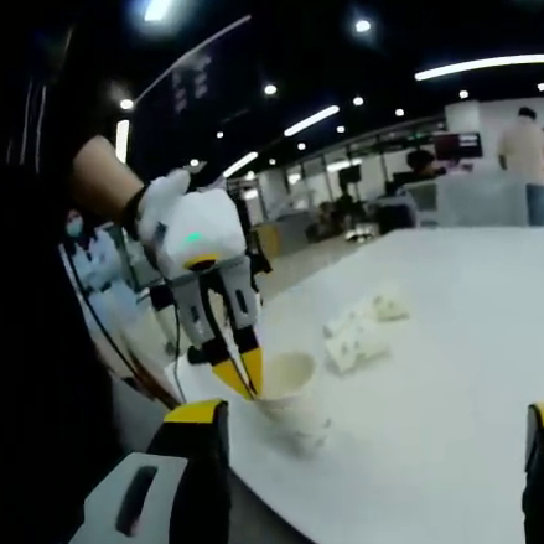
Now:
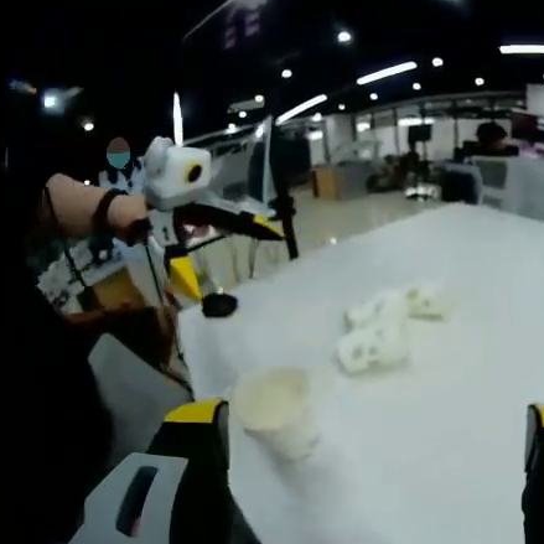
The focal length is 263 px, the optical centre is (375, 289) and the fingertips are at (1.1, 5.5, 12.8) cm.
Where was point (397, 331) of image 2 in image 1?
[374, 327]
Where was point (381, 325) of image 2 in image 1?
[358, 324]
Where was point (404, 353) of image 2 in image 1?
[383, 346]
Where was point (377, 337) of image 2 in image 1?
[359, 333]
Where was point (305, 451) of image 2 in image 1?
[316, 430]
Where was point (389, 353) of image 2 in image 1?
[372, 346]
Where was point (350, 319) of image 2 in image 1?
[328, 330]
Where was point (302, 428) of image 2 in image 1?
[313, 408]
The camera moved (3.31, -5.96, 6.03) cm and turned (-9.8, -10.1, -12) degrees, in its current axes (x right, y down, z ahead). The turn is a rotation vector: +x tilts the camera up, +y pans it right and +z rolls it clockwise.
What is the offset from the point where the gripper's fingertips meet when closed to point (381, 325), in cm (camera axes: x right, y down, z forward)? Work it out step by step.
In image 1: (358, 324)
Lens distortion: small
Without the rotation = (358, 324) rotated by (9.8, 10.1, 12) degrees = (402, 280)
Parallax in y = 280 - 325 = -45 px
Pixels from centre = 280 - 289 = -9 px
Depth = (focal length · move down - pixels from centre · move ahead) / parallax = (263 · (-5.96) - (-9) · 6.03) / (-45) = (-1567.48 - (-54.27)) / (-45) = -1513.21 / (-45) = 33.6 cm
Right of the camera = (x - centre x) · depth / focal length = (381 - 375) · 33.6 / 263 = 0.8 cm
Down from the camera = (y - centre y) · depth / focal length = (325 - 289) · 33.6 / 263 = 4.6 cm
Offset = (right, down, depth) - fingertips = (0.8, 4.6, 33.6) - (1.1, 5.5, 12.8) = (-0.3, -0.9, 20.8) cm
Between the fingers? no
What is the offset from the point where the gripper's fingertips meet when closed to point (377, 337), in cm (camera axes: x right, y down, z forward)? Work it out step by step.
In image 1: (359, 333)
Lens distortion: small
Without the rotation = (359, 333) rotated by (9.8, 10.1, 12) degrees = (401, 288)
Parallax in y = 288 - 337 = -49 px
Pixels from centre = 288 - 289 = -1 px
Depth = (focal length · move down - pixels from centre · move ahead) / parallax = (263 · (-5.96) - (-1) · 6.03) / (-49) = (-1567.48 - (-6.03)) / (-49) = -1561.45 / (-49) = 31.9 cm
Right of the camera = (x - centre x) · depth / focal length = (377 - 375) · 31.9 / 263 = 0.2 cm
Down from the camera = (y - centre y) · depth / focal length = (337 - 289) · 31.9 / 263 = 5.8 cm
Offset = (right, down, depth) - fingertips = (0.2, 5.8, 31.9) - (1.1, 5.5, 12.8) = (-0.9, 0.3, 19.1) cm
Between the fingers? no
